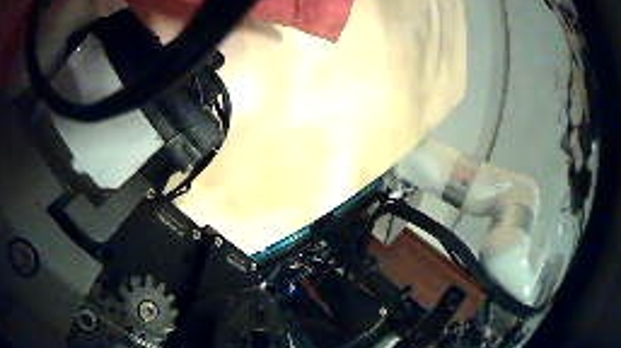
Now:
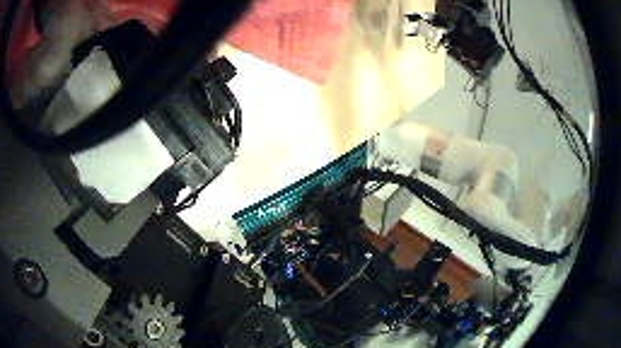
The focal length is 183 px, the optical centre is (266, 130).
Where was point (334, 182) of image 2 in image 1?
[345, 209]
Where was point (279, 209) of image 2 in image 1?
[287, 242]
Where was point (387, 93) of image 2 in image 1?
[416, 112]
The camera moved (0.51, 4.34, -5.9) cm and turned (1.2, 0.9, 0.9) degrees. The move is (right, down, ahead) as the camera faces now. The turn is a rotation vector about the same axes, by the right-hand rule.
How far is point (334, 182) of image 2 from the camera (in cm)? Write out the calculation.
Same point in image 1: (345, 209)
Lens distortion: too large to triangulate
Depth: about 37.1 cm
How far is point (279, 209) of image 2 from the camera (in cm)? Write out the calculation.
Same point in image 1: (287, 242)
Lens distortion: too large to triangulate
Depth: about 32.3 cm
